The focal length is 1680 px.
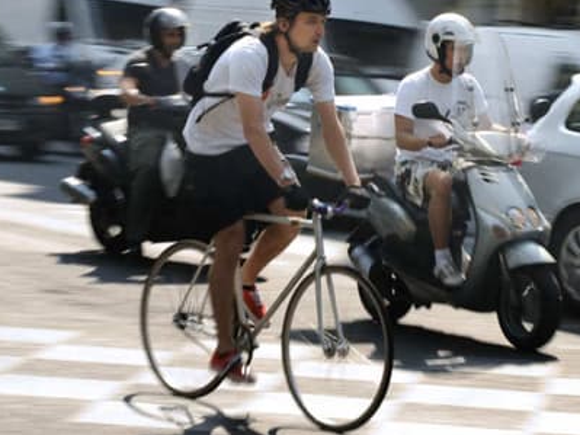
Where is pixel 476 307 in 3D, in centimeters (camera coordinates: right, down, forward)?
(101, 49, 912)

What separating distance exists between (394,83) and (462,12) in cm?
797

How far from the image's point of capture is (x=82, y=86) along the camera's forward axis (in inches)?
808

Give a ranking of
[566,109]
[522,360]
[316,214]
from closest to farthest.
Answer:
[316,214] < [522,360] < [566,109]

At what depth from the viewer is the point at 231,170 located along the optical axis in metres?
7.03

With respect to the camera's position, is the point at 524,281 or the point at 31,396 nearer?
the point at 31,396

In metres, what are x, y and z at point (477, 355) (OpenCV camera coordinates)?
(0.98, 0.72, 8.79)

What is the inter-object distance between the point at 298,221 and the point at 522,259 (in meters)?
2.25

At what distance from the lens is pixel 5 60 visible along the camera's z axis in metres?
19.6

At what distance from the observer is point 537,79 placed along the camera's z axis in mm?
16294

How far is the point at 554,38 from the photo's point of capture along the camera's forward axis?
1662cm

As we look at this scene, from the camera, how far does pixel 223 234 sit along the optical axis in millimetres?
7130

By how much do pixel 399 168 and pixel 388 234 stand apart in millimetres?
419

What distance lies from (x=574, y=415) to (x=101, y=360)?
240 centimetres

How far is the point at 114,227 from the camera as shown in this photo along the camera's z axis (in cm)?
1199

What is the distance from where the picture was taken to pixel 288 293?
696 centimetres

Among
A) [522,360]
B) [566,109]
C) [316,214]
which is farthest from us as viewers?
[566,109]

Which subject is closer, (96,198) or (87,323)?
(87,323)

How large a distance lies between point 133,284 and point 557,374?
3452 millimetres

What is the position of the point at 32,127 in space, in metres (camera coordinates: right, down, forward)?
(-2.99, -1.05, 19.51)

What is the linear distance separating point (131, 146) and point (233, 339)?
4397mm

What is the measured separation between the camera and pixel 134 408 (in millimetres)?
7320

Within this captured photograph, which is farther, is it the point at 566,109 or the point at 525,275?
the point at 566,109
